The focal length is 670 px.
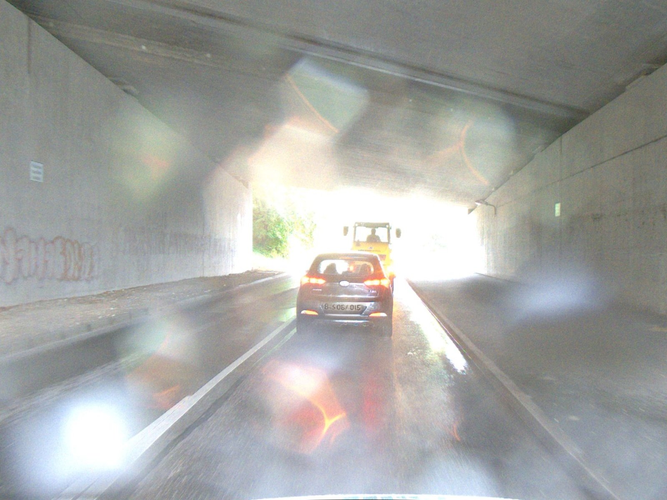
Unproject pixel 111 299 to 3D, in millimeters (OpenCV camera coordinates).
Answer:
(-5817, 1230, 17866)

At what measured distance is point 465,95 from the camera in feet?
72.5

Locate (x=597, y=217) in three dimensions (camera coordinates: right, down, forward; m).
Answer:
(7.76, -0.91, 19.51)

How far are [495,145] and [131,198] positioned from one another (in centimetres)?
1459

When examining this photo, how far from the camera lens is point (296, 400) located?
11.1 meters

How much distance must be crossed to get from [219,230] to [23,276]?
17776 millimetres

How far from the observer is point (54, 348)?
10.1 meters

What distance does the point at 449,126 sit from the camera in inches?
971

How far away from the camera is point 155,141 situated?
22972 mm

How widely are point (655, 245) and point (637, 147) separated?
2594mm

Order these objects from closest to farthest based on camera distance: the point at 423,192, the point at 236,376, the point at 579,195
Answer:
the point at 236,376
the point at 579,195
the point at 423,192

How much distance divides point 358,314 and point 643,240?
28.7 feet

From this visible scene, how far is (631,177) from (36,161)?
14216 mm

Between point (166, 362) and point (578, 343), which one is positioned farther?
point (578, 343)

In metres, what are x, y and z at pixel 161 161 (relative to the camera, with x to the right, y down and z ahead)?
(-5.97, -2.95, 23.69)

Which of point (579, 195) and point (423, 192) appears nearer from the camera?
point (579, 195)

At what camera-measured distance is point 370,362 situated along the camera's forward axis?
30.5 feet

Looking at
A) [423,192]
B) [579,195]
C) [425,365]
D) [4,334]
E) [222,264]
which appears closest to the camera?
[425,365]

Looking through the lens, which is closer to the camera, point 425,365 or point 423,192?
point 425,365

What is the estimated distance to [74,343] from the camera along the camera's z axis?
35.6 ft

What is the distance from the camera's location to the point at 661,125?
15.0m

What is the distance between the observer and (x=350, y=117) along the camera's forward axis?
23.8 meters

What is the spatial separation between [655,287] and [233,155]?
20976mm
